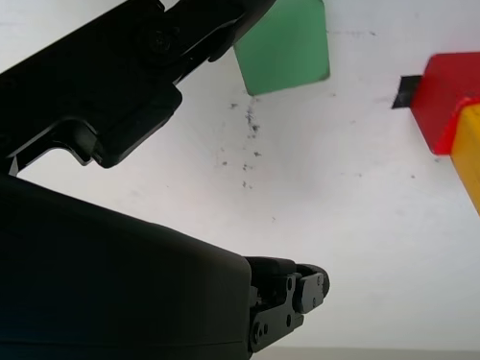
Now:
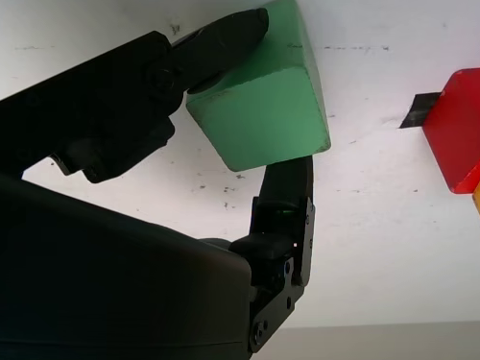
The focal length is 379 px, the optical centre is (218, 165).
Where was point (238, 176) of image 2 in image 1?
[256, 153]
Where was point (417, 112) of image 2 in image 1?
[404, 94]
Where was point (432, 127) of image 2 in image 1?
[417, 106]
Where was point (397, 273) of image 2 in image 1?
[405, 274]
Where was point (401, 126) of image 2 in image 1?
[393, 106]
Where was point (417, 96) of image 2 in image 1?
[403, 78]
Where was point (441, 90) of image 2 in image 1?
[422, 73]
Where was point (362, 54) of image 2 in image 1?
[355, 39]
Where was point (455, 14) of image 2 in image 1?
[424, 6]
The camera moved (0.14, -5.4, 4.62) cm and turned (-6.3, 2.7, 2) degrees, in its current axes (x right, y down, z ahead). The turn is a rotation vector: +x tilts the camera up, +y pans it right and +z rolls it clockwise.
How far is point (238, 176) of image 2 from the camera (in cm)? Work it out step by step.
Match in image 1: (256, 153)
Lens distortion: small
Without the rotation = (256, 153) rotated by (6.3, -2.7, -2) degrees = (237, 110)
Parallax in y = 110 − 176 = -66 px
Pixels from centre = 110 − 165 = -55 px
Depth = (focal length × move down − pixels from centre × move ahead) ÷ parallax = (379 × (-5.4) − (-55) × 4.62) ÷ (-66) = (-2046.6 − (-254.1)) ÷ (-66) = -1792.5 ÷ (-66) = 27.2 cm
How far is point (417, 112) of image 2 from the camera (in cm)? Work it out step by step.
Match in image 1: (404, 94)
Lens distortion: small
Without the rotation = (404, 94) rotated by (6.3, -2.7, -2) degrees = (384, 46)
Parallax in y = 46 − 112 = -66 px
Pixels from centre = 46 − 165 = -119 px
Depth = (focal length × move down − pixels from centre × move ahead) ÷ parallax = (379 × (-5.4) − (-119) × 4.62) ÷ (-66) = (-2046.6 − (-549.78)) ÷ (-66) = -1496.82 ÷ (-66) = 22.7 cm
